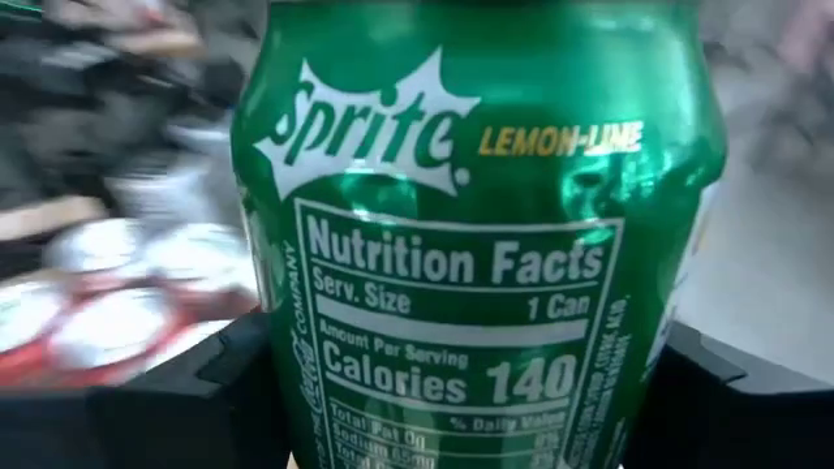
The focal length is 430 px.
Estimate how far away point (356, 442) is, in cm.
6.5
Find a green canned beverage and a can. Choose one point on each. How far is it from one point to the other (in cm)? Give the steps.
Green canned beverage: at (478, 138), depth: about 4.6 cm
Can: at (97, 253), depth: about 28.4 cm
Difference across the image: about 22.4 cm
Depth difference = 28.4 - 4.6 = 23.8 cm
Distance = sqrt(difference across the image^2 + depth difference^2) = sqrt(22.4^2 + 23.8^2) = 32.7 cm
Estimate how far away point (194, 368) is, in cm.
6.4
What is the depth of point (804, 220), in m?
1.894
